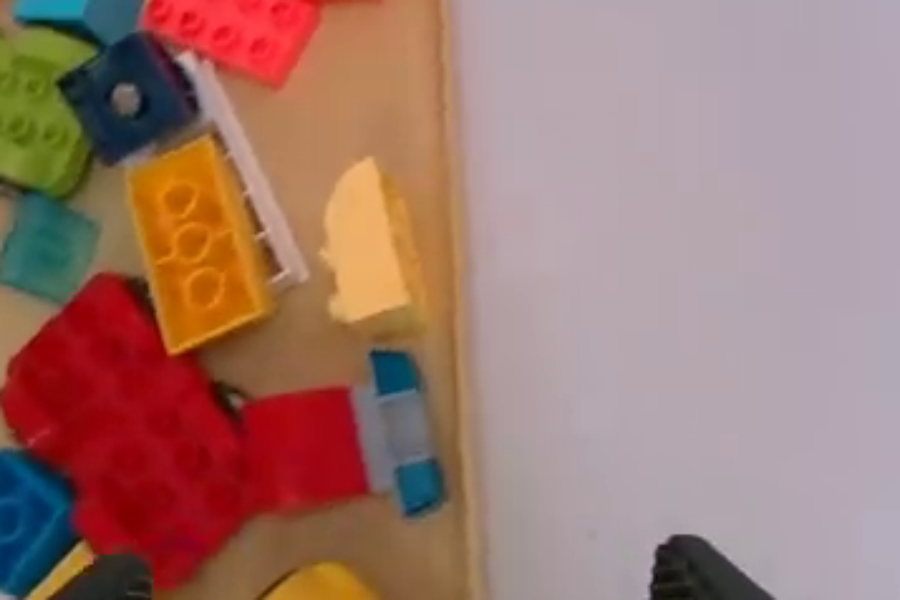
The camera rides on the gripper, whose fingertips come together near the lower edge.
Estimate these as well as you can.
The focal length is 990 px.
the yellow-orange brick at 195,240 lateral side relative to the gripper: Left.
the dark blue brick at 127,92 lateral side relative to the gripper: Left.
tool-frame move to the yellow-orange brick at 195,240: 64 millimeters to the left, 63 millimeters down, 207 millimeters forward.
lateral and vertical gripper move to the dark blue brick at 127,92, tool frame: 88 millimeters to the left, 24 millimeters down.
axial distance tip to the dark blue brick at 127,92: 237 millimeters.
